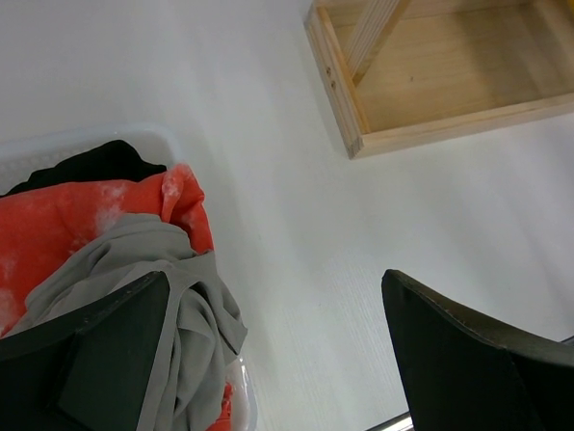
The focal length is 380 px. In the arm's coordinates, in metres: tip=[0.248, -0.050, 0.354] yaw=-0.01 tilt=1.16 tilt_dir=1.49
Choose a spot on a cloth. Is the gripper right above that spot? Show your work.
Cloth: pixel (113, 161)
Spot straight below the gripper: (236, 315)
Gap right in the picture ~ -0.124 m
Gap up in the picture ~ 0.142 m
Picture right, in the arm's axes = (cos(yaw), sin(yaw)) = (cos(-0.01), sin(-0.01)) = (1.000, -0.010)
Picture up, in the arm's axes = (-sin(yaw), cos(yaw)) = (0.010, 1.000)
Move = gap right * picture right + gap up * picture up = -0.124 * (1.000, -0.010) + 0.142 * (0.010, 1.000) = (-0.123, 0.143) m
New position = tip + move = (0.248, -0.050) + (-0.123, 0.143) = (0.125, 0.093) m
Distance to move = sqrt((-0.123)**2 + 0.143**2) = 0.189 m
Lined up (within 0.02 m)? 0.189 >= 0.02, so no
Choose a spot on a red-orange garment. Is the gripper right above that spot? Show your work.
Red-orange garment: pixel (16, 238)
Spot straight below the gripper: (236, 315)
Gap right in the picture ~ -0.193 m
Gap up in the picture ~ 0.059 m
Picture right, in the arm's axes = (cos(yaw), sin(yaw)) = (cos(-0.01), sin(-0.01)) = (1.000, -0.010)
Picture up, in the arm's axes = (-sin(yaw), cos(yaw)) = (0.010, 1.000)
Move = gap right * picture right + gap up * picture up = -0.193 * (1.000, -0.010) + 0.059 * (0.010, 1.000) = (-0.192, 0.061) m
New position = tip + move = (0.248, -0.050) + (-0.192, 0.061) = (0.056, 0.011) m
Distance to move = sqrt((-0.192)**2 + 0.061**2) = 0.201 m
Lined up (within 0.02 m)? 0.201 >= 0.02, so no
